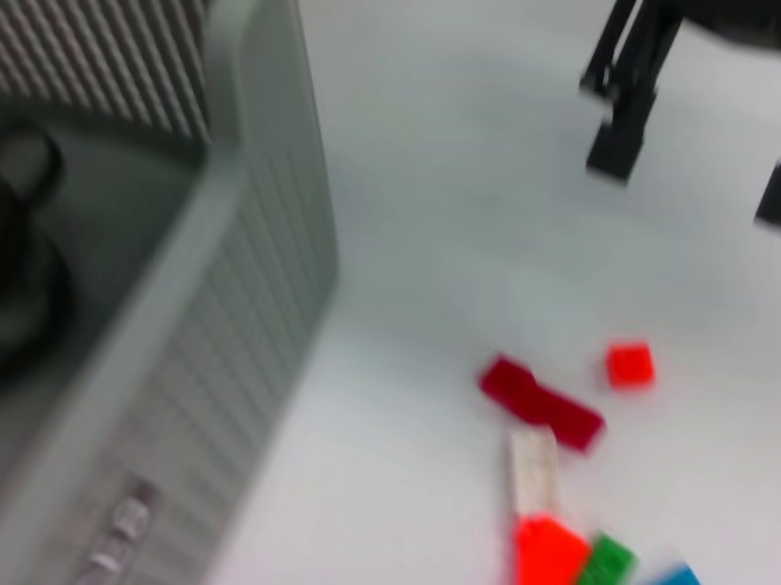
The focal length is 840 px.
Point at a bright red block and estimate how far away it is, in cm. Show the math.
Position in the image: (628, 360)
Endpoints: (627, 343), (632, 387)
Size in pixels = √((632 - 627)² + (387 - 343)²) = 44 px
True size ≈ 1.7 cm
Distance from the camera = focal length × true size / size in pixels = 840 × 1.7 / 44 = 32.5 cm
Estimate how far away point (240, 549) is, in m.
0.307
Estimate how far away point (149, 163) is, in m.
0.391
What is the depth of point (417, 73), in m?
0.420
